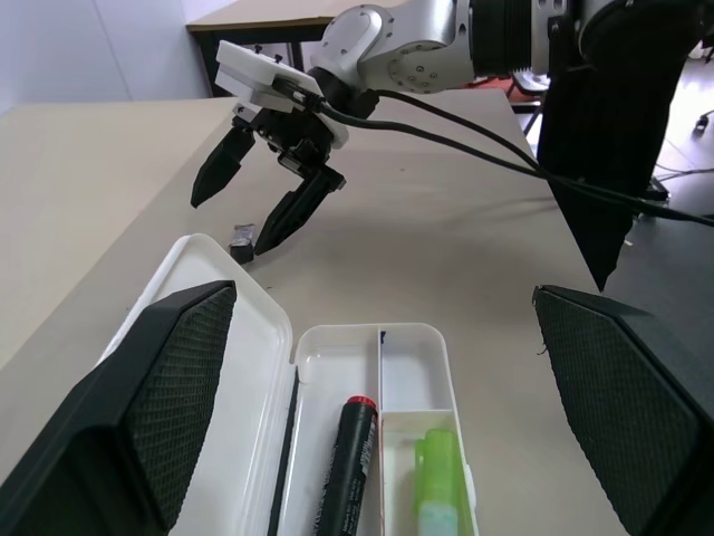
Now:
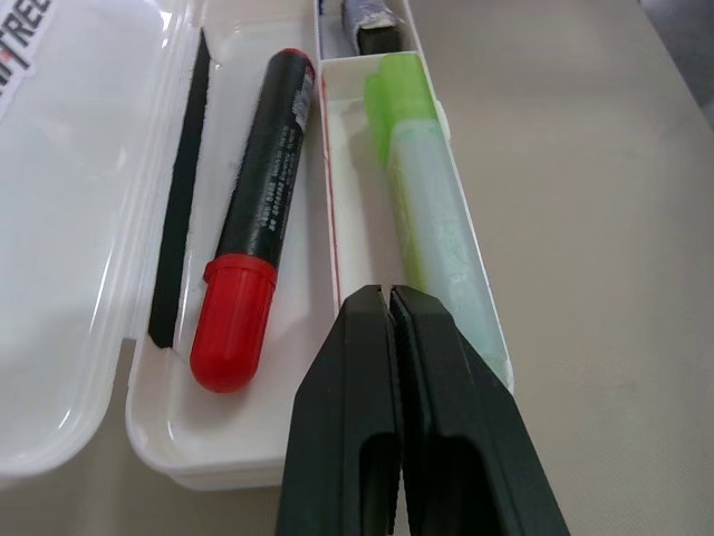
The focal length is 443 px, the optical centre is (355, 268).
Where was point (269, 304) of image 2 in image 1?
out of view
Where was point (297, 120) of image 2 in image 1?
[363, 469]
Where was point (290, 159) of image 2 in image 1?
[356, 510]
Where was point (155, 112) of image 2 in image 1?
[259, 450]
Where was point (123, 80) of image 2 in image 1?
[242, 429]
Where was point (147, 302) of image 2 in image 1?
out of view
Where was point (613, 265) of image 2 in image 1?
out of view
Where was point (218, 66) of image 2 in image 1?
[304, 386]
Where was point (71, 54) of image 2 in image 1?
[215, 422]
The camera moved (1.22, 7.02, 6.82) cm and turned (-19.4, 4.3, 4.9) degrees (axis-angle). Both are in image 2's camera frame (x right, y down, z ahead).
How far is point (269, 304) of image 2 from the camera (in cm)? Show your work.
Same point in image 1: out of view, so can't triangulate
Estimated depth ≈ 11.9 cm
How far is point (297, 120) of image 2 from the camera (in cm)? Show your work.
Same point in image 1: (363, 469)
Lens distortion: small
With the camera's turn undone = (363, 469) rotated by (19.4, -4.3, -4.9) degrees = (340, 307)
Parallax in y = 307 − 120 = 187 px
Pixels from centre = 307 − 268 = 39 px
Depth = (focal length × move down − pixels from centre × move ahead) / parallax = (443 × 7.02 − 39 × 6.82) / 187 = (3109.86 − 265.98) / 187 = 2843.88 / 187 = 15.2 cm
